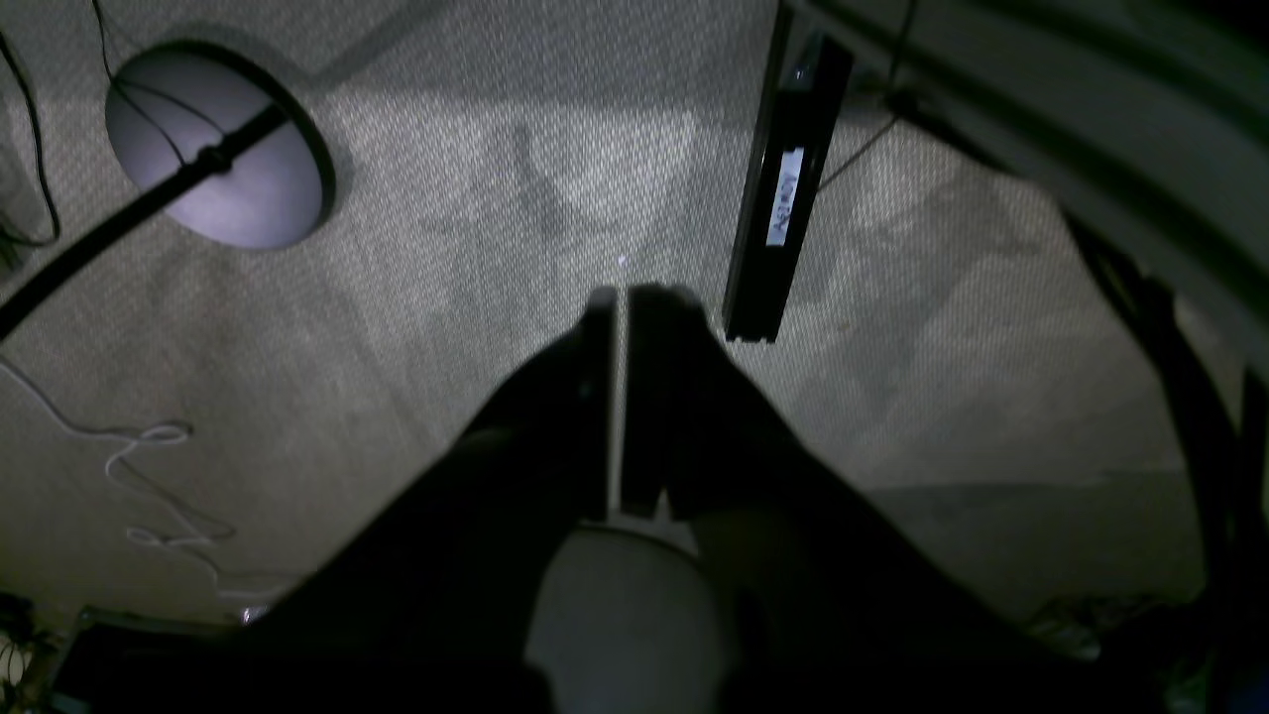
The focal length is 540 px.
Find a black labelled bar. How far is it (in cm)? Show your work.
Location: (788, 198)
Edges: (747, 172), (817, 186)
Apparent size = √((817 − 747)² + (186 − 172)²) = 71 px
True size ≈ 7.7 cm
Distance = focal length × true size / apparent size = 540 × 7.7 / 71 = 58.6 cm
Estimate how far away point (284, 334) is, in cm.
77.0
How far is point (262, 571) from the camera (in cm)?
121.2
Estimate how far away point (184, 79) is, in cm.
54.9
